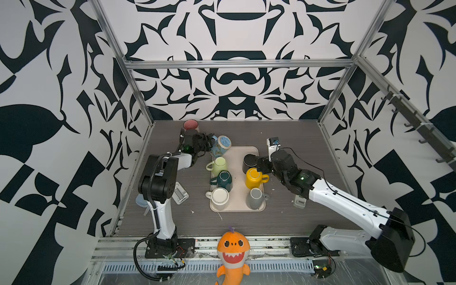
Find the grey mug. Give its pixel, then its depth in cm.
(254, 199), 79.1 cm
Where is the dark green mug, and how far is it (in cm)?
(224, 179), 83.7 cm
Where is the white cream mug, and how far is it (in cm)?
(219, 197), 81.5 cm
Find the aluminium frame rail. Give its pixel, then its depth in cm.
(129, 64), 93.9 cm
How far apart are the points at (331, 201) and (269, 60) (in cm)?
75.6
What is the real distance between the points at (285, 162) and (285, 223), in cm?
41.1
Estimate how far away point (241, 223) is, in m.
0.818
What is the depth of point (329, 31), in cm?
84.5
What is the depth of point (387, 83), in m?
0.753
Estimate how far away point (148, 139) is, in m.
1.190
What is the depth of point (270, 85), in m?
1.084
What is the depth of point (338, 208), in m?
0.493
